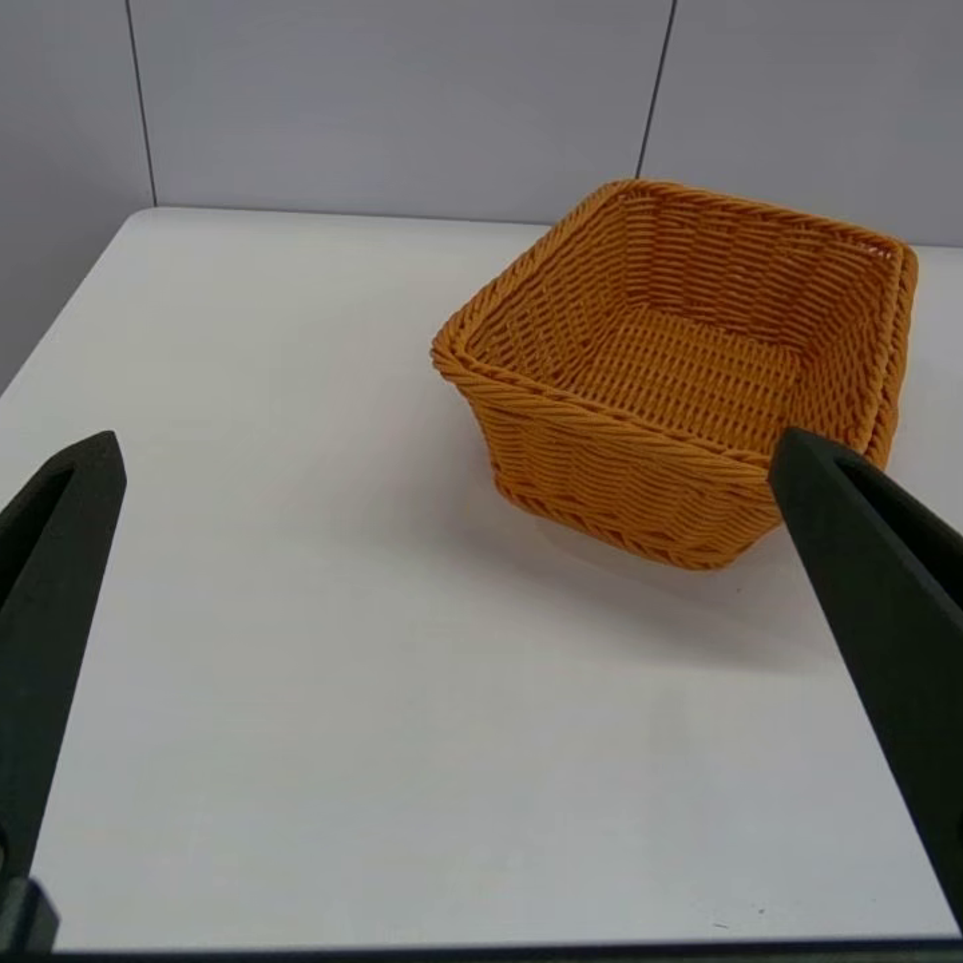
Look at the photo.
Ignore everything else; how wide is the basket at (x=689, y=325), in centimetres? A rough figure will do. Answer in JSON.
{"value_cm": 20}
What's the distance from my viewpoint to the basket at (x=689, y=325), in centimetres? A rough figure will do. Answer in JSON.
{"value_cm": 59}
